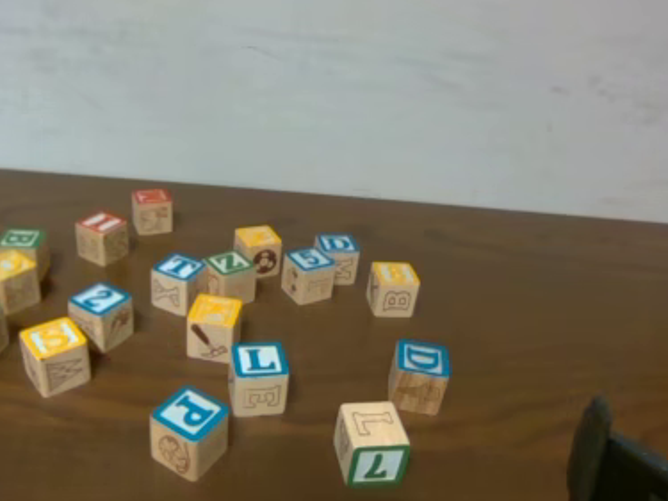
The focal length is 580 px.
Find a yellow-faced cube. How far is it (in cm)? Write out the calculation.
Location: (54, 343)
Edges: (45, 322), (67, 388)
Apparent size = sqrt((67 - 45)^2 + (388 - 322)^2) = 70 px
Physical size: about 4.1 cm
Depth = focal length * physical size / apparent size = 580 * 4.1 / 70 = 34.0 cm
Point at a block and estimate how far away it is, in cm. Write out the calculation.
Location: (193, 416)
Edges: (168, 466), (210, 398)
Apparent size = sqrt((210 - 168)^2 + (466 - 398)^2) = 80 px
Physical size: about 4.0 cm
Depth = focal length * physical size / apparent size = 580 * 4.0 / 80 = 29.0 cm
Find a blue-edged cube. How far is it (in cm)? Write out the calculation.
Location: (100, 311)
Edges: (85, 288), (126, 338)
Apparent size = sqrt((126 - 85)^2 + (338 - 288)^2) = 65 px
Physical size: about 4.1 cm
Depth = focal length * physical size / apparent size = 580 * 4.1 / 65 = 36.6 cm
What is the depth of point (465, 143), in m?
0.594
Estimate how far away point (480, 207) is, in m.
0.629
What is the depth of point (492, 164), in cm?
60.5
